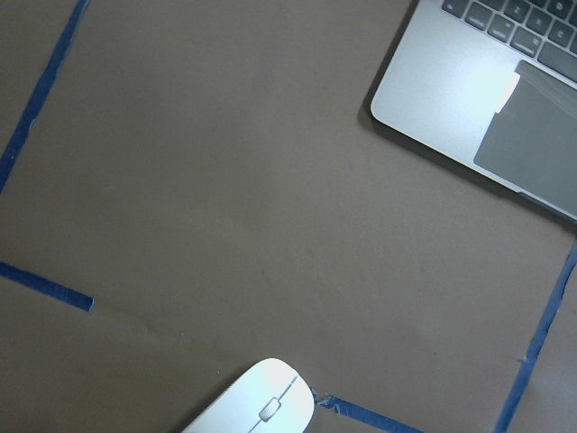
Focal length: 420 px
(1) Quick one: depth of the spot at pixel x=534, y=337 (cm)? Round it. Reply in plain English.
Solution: Maybe 31 centimeters.
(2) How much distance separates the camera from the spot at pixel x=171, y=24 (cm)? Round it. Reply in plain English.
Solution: I'd estimate 29 centimeters.
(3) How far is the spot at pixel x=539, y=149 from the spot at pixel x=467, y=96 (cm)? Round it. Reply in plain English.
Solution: I get 7 centimeters.
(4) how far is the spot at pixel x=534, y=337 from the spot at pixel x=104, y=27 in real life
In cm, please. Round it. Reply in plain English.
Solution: Best guess: 38 centimeters.
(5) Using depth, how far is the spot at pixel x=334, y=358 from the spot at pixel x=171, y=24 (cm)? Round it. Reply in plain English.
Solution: roughly 26 centimeters
